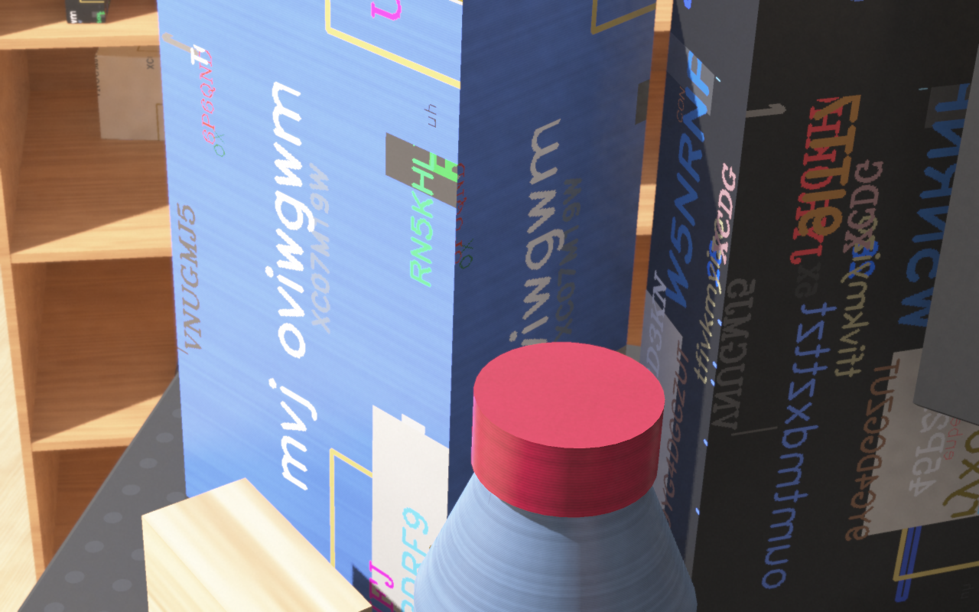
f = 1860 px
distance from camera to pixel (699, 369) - 39.4cm
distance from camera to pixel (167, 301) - 165.1cm
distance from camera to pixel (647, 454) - 28.6cm
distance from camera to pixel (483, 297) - 38.6cm
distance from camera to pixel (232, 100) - 40.6cm
